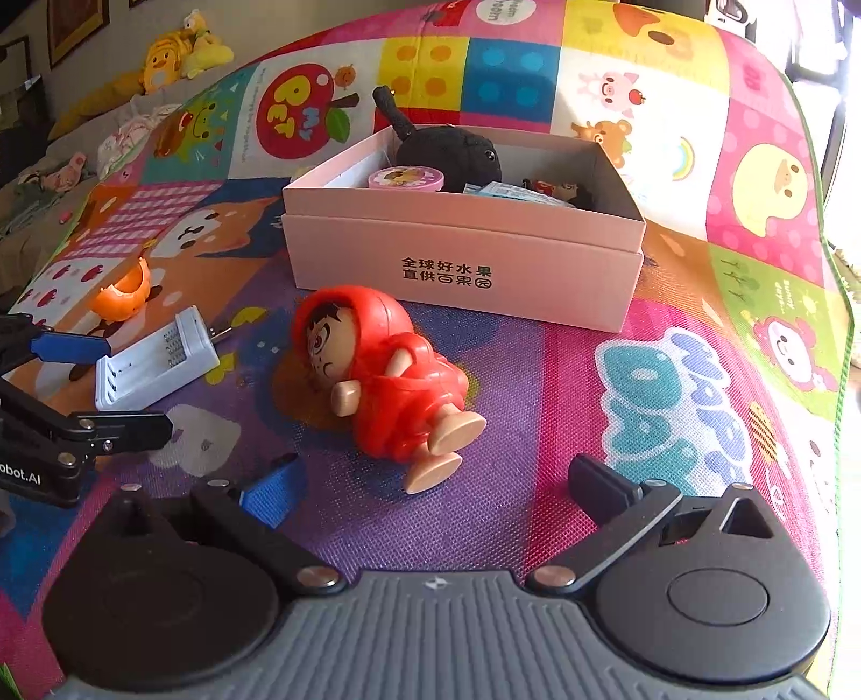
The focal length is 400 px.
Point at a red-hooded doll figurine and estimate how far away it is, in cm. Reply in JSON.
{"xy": [402, 392], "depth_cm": 12.8}
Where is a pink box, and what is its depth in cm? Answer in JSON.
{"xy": [566, 266], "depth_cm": 19.0}
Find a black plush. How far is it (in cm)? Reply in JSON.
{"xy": [464, 156], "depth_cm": 28.5}
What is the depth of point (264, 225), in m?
0.327
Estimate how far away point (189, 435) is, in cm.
16.3
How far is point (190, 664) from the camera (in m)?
0.033
